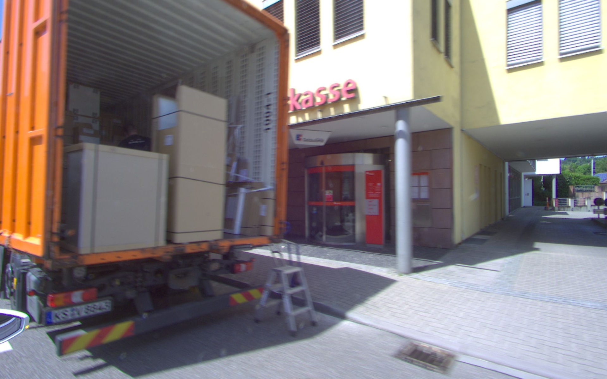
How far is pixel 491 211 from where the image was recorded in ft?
42.5

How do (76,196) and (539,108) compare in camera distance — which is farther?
(539,108)

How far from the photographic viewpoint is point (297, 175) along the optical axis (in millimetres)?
11048

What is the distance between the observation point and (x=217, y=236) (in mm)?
3634

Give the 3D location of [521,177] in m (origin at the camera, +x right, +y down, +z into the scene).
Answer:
(19.90, -1.56, 28.38)

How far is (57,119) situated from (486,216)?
1329cm

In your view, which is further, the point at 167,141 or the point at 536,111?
the point at 536,111

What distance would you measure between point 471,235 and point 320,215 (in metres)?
4.87

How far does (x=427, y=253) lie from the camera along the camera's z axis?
7654mm

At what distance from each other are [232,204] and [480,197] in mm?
9655

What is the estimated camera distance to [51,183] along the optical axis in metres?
2.40

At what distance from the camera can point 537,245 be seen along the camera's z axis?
8557mm

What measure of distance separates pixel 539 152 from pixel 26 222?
1701 centimetres

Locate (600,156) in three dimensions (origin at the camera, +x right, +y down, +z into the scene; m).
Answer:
(13.67, -1.74, 14.31)

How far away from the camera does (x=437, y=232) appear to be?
8159 millimetres

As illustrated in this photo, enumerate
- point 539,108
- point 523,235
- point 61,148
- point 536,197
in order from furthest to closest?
point 536,197 > point 523,235 > point 539,108 > point 61,148

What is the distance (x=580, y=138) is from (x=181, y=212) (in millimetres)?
12636

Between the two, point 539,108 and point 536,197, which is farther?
point 536,197

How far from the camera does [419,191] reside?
854cm

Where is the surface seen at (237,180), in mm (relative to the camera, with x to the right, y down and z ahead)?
(-1051, -228, 4937)

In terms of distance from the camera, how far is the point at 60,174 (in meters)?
2.42

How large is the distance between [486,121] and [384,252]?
438cm

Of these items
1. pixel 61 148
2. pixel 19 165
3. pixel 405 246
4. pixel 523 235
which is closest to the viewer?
pixel 61 148
